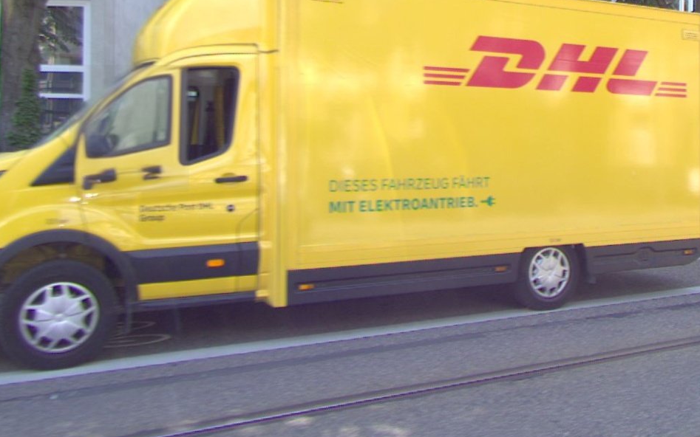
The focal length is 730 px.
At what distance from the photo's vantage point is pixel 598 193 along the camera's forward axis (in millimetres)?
6680

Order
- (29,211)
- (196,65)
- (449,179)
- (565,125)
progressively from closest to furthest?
(29,211), (196,65), (449,179), (565,125)

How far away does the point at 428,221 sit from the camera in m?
6.03

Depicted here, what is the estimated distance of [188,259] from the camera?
5.42 metres

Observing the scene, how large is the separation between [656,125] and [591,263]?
60.4 inches

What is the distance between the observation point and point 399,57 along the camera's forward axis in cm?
584

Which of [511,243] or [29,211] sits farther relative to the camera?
[511,243]

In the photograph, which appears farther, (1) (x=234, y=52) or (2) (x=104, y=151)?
(1) (x=234, y=52)

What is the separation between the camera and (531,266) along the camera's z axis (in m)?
6.56

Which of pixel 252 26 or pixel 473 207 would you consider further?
pixel 473 207

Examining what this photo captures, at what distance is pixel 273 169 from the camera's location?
5561 millimetres

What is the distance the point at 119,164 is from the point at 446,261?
8.53 feet

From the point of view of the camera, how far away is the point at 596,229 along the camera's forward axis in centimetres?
667

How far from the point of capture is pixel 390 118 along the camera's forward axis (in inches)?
231

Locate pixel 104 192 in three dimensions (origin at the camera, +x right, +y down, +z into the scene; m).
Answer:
(-1.63, -0.19, 5.26)

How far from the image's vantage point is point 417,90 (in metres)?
5.90

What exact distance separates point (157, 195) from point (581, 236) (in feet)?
12.2

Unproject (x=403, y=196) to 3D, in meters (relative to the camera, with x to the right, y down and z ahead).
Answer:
(0.45, -0.17, 5.99)

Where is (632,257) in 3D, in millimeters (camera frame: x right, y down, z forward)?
(2777, 394, 6925)

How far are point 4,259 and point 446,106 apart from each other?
131 inches

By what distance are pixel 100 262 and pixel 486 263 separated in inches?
118

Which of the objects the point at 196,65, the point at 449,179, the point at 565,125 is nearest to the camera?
the point at 196,65

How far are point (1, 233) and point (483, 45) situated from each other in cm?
378
